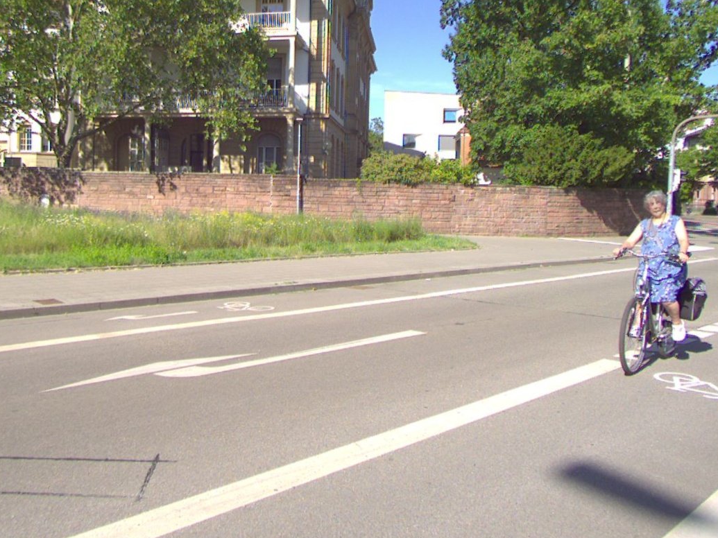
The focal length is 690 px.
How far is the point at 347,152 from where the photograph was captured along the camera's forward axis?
53.0m

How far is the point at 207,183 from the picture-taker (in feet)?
97.5

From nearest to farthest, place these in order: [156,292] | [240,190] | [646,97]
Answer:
[156,292], [240,190], [646,97]

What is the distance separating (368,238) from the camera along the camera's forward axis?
2163 cm

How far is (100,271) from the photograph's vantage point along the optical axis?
40.1 feet

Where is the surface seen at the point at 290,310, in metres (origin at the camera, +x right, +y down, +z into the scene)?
(-1.01, 0.58, 10.10)

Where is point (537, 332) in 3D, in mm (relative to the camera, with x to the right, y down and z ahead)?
(2107, 718, 9036)

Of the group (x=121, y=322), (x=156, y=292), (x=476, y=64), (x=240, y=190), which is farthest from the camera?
(x=476, y=64)

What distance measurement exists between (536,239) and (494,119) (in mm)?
30654

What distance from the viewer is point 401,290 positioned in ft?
42.5

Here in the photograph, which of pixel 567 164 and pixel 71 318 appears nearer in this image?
pixel 71 318

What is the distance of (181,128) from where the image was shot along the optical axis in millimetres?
42540

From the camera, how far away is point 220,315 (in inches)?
366

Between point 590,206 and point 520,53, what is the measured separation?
777 centimetres

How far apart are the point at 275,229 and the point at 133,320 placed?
10.3 m

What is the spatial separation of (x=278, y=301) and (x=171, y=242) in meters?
6.13

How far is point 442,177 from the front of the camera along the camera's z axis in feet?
103

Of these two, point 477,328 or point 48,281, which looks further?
point 48,281

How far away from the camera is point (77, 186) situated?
99.3ft

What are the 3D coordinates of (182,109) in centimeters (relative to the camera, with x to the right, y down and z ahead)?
(-1039, -913, 3937)

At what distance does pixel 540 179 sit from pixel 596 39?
6.61m

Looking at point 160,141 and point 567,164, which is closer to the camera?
point 567,164

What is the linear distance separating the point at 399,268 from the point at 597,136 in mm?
21229
